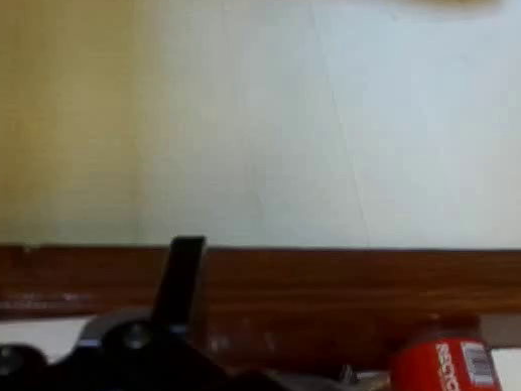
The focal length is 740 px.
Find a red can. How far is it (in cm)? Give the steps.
Pixel: (447, 380)
Opposite edges: (390, 379), (497, 379)
Size in pixels = 497 - 390 = 107 px
Real size ~ 6.3 cm
Depth = focal length * real size / size in pixels = 740 * 6.3 / 107 = 43.6 cm
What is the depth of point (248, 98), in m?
0.586
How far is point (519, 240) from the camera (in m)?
0.562
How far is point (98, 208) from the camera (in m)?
0.477
